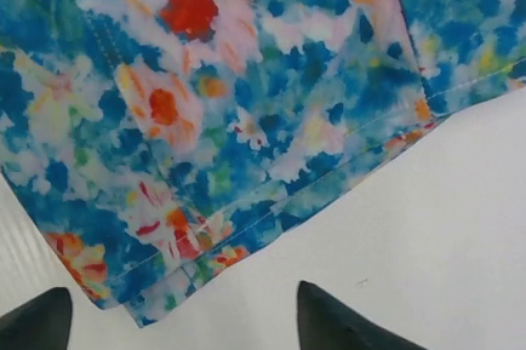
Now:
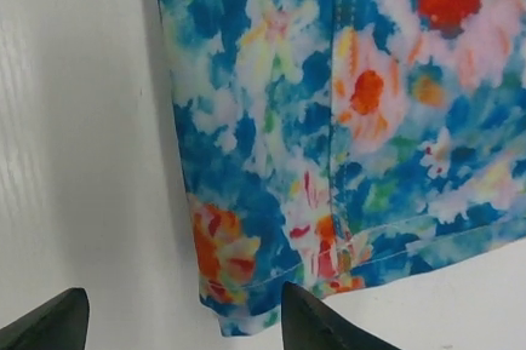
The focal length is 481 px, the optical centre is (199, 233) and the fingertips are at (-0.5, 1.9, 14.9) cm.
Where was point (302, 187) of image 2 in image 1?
[140, 194]
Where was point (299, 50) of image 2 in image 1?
[90, 95]
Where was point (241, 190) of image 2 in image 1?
[70, 215]
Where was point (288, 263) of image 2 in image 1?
[142, 256]
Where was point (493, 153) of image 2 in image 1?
[298, 112]
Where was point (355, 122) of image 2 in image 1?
[165, 132]
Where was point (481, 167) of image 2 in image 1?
[297, 127]
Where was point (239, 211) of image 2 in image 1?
[74, 230]
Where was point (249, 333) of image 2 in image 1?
[156, 319]
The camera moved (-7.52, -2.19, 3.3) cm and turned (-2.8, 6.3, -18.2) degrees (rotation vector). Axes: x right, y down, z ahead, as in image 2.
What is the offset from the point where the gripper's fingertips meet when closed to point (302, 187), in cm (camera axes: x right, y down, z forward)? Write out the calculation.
Same point in image 1: (140, 194)
Lens distortion: small
Corrected for the turn = (140, 194) rotated by (2.8, -6.3, 18.2) degrees = (105, 144)
Parallax in x = 105 - 302 = -197 px
Pixels from centre = 105 - 199 = -94 px
Depth = (focal length * move right - pixels from centre * move ahead) / parallax = (481 * (-7.52) - (-94) * 3.3) / (-197) = (-3617.12 - (-310.2)) / (-197) = -3306.92 / (-197) = 16.8 cm
Right of the camera = (x - centre x) * depth / focal length = (302 - 199) * 16.8 / 481 = 3.6 cm
Down from the camera = (y - centre y) * depth / focal length = (187 - 233) * 16.8 / 481 = -1.6 cm
Offset = (right, down, depth) - fingertips = (3.6, -1.6, 16.8) - (-0.5, 1.9, 14.9) = (4.1, -3.5, 1.9) cm
Between the fingers? no
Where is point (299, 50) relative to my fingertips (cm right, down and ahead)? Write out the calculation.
Same point in image 1: (90, 95)
Lens distortion: small
Corrected for the turn = (90, 95) rotated by (2.8, -6.3, 18.2) degrees = (87, 28)
Parallax in x = 87 - 299 = -212 px
Pixels from centre = 87 - 199 = -112 px
Depth = (focal length * move right - pixels from centre * move ahead) / parallax = (481 * (-7.52) - (-112) * 3.3) / (-212) = (-3617.12 - (-369.6)) / (-212) = -3247.52 / (-212) = 15.3 cm
Right of the camera = (x - centre x) * depth / focal length = (299 - 199) * 15.3 / 481 = 3.2 cm
Down from the camera = (y - centre y) * depth / focal length = (50 - 233) * 15.3 / 481 = -5.8 cm
Offset = (right, down, depth) - fingertips = (3.2, -5.8, 15.3) - (-0.5, 1.9, 14.9) = (3.7, -7.7, 0.4) cm
Between the fingers? no
